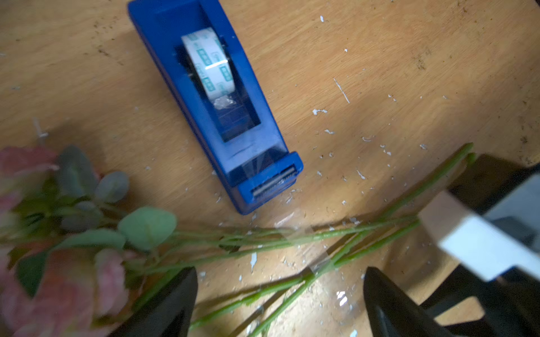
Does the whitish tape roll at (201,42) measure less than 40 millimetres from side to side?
Yep
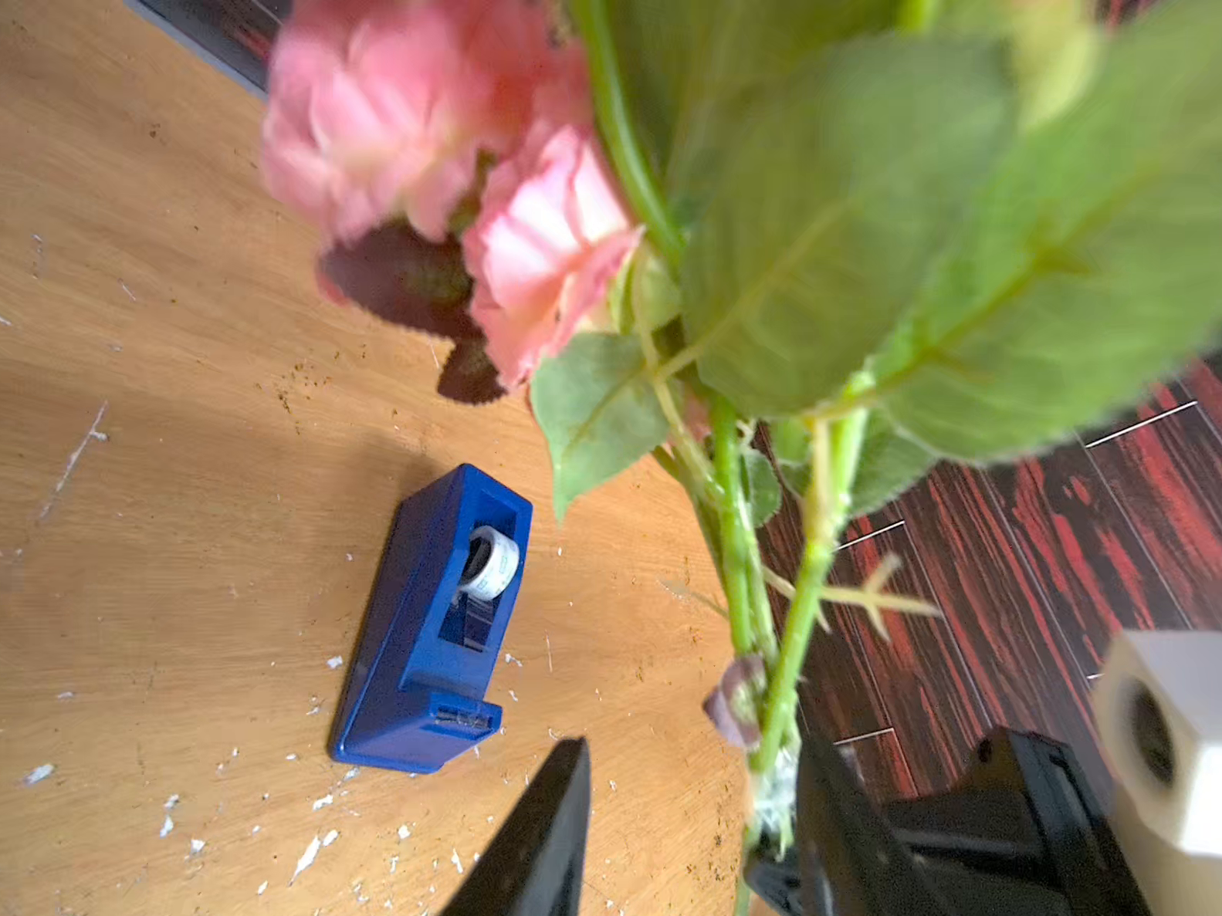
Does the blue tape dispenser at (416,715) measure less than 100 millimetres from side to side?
Yep
